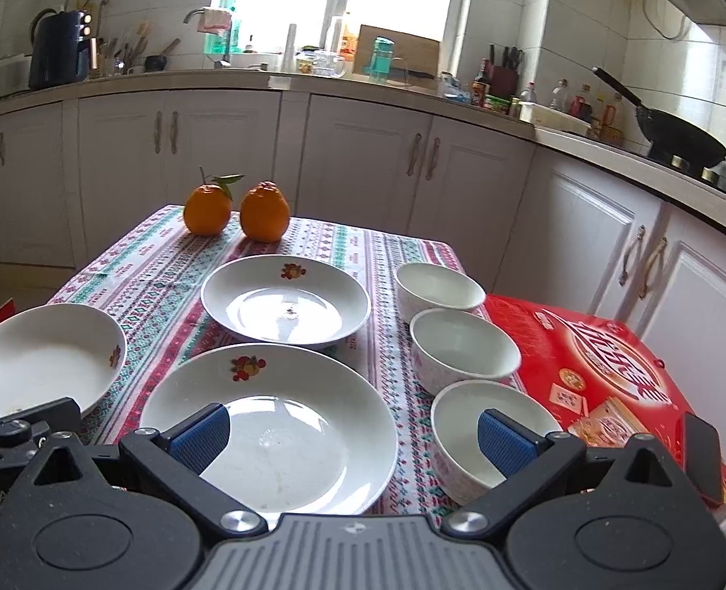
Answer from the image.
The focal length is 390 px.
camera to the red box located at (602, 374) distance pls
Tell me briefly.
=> Roughly 451 millimeters.
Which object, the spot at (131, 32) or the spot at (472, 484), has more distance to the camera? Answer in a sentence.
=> The farther one is the spot at (131, 32).
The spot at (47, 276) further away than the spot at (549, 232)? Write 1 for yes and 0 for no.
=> 1
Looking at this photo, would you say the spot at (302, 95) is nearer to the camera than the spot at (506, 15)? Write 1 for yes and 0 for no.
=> 1
